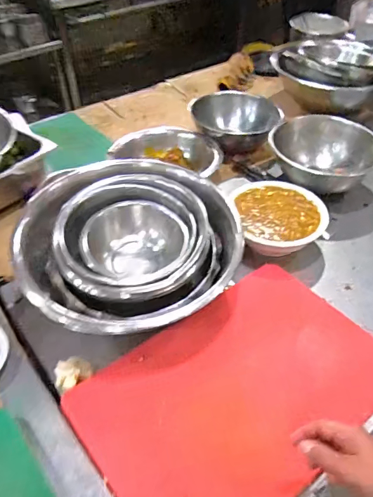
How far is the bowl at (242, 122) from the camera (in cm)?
115.0
